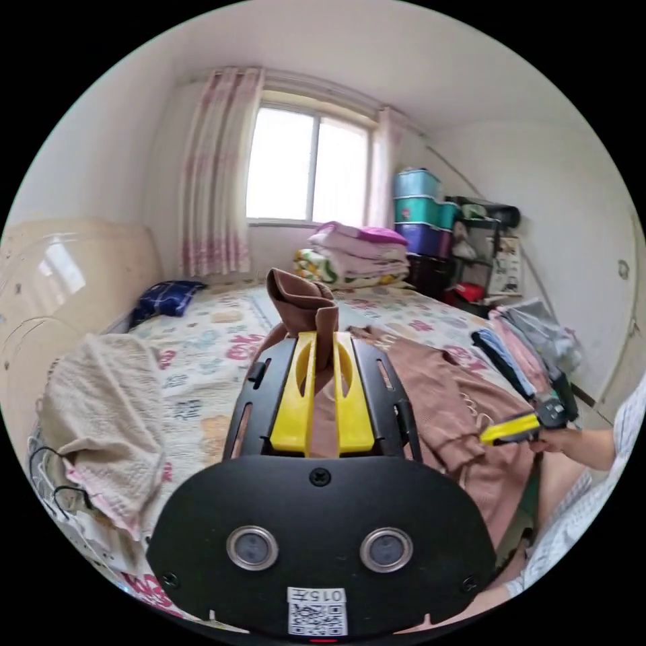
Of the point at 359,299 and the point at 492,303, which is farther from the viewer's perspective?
the point at 492,303

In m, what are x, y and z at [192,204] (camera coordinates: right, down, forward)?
(-1.414, -1.341, 1.455)

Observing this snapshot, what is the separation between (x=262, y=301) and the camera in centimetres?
146.9

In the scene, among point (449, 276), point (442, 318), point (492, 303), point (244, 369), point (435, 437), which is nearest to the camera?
point (435, 437)

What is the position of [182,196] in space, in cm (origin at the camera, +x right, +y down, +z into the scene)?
(-153.6, -142.7, 136.8)

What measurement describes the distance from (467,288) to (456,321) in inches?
57.91

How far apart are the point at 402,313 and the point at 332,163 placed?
263.0 cm

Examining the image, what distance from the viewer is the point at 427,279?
2.52 meters

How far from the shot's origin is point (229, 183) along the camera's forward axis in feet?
5.10

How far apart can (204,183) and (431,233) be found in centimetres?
295.0

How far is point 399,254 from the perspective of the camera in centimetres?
196.1

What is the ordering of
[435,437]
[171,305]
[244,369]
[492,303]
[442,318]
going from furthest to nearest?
[492,303] → [442,318] → [171,305] → [244,369] → [435,437]

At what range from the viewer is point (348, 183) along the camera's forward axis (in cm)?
251.1

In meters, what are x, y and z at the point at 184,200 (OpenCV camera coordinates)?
(-1.522, -1.404, 1.413)

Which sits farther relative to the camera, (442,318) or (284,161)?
(284,161)

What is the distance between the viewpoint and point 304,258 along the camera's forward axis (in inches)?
80.89

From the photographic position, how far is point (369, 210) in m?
2.74

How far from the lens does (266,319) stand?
117.0 cm

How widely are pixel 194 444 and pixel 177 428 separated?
0.296ft

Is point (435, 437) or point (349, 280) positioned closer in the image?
point (435, 437)

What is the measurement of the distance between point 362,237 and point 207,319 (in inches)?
61.76

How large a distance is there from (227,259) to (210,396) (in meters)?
1.82

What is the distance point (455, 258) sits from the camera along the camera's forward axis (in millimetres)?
2549
